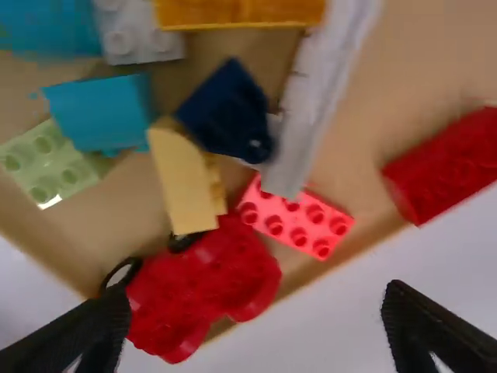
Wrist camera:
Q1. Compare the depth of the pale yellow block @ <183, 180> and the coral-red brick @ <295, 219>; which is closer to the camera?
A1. the pale yellow block

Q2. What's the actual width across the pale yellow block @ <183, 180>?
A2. 2.5 cm

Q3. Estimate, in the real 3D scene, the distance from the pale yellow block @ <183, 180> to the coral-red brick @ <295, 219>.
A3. 6.8 cm

